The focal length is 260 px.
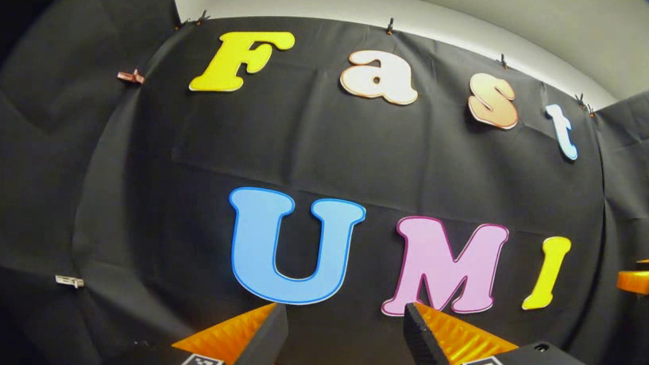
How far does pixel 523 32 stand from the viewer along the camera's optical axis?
3.576ft

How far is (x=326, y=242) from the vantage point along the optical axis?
59.4 centimetres

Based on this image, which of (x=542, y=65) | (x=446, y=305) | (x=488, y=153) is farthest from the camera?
(x=542, y=65)

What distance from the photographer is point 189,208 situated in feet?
2.082

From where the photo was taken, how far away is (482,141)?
65.3 centimetres

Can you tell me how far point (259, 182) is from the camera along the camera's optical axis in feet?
2.097

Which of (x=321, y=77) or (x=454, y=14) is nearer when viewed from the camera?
(x=321, y=77)

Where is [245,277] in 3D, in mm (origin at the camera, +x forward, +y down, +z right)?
(568, 262, -199)

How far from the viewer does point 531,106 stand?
704 mm

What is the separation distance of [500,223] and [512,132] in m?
0.364

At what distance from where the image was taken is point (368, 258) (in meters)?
0.584

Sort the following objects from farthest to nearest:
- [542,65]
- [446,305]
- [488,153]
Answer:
[542,65], [488,153], [446,305]

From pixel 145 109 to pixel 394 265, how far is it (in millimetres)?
1022

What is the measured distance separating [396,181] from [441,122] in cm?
25.2

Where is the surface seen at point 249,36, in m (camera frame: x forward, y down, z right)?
(0.788, -0.626, -0.301)

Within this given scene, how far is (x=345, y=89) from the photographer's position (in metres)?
0.705

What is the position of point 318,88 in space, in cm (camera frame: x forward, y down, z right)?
(70.7, -31.7, -2.1)

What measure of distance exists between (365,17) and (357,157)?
3.185ft

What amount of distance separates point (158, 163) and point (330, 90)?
0.586 m

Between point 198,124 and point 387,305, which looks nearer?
point 387,305

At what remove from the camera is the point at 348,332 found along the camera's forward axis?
55.2 cm

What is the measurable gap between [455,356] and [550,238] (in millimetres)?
837

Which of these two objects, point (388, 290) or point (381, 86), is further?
point (381, 86)
